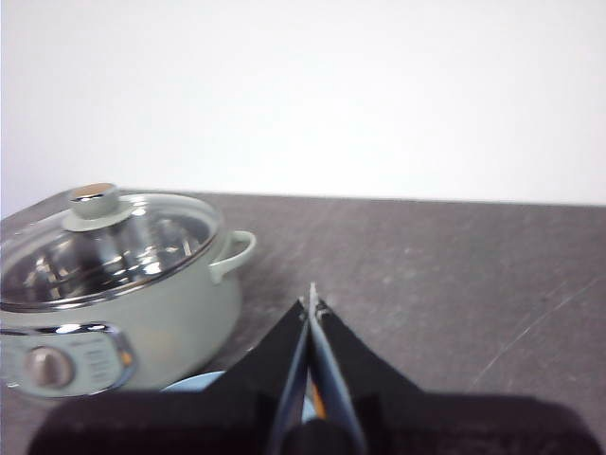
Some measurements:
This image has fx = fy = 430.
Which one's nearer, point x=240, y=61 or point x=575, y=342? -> point x=575, y=342
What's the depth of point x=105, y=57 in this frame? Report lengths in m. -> approximately 0.851 m
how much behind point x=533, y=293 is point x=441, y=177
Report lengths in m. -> approximately 0.251 m
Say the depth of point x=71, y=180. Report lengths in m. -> approximately 1.022 m
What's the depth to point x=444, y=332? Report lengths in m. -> approximately 0.471 m
